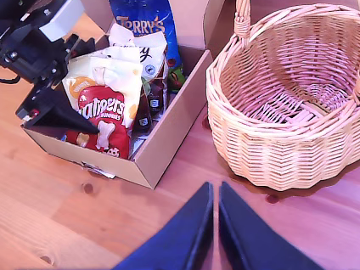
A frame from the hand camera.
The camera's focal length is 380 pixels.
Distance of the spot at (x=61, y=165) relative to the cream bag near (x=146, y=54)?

That's roughly 20.4 centimetres.

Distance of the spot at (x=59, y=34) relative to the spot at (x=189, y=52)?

That's roughly 19.8 centimetres.

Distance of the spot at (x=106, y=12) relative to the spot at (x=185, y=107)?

That's roughly 24.1 centimetres.

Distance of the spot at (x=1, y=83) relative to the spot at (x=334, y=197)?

That's roughly 62.4 centimetres.

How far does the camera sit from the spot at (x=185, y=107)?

It's 52.0 centimetres away.

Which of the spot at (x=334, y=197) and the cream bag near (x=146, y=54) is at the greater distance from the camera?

Farther: the cream bag near (x=146, y=54)

